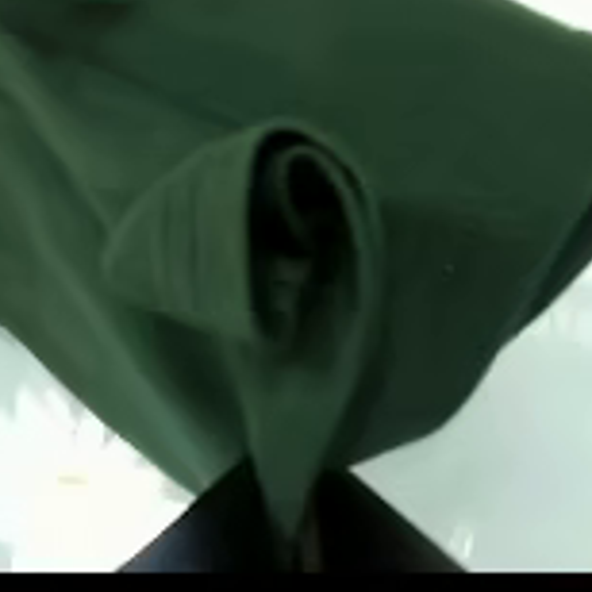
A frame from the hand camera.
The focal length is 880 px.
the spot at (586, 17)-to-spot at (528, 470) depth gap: 61 mm
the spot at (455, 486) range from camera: 346 mm
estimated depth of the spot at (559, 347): 308 mm
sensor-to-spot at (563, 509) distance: 329 mm
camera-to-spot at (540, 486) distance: 330 mm
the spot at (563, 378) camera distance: 312 mm
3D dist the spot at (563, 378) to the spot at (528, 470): 41 mm
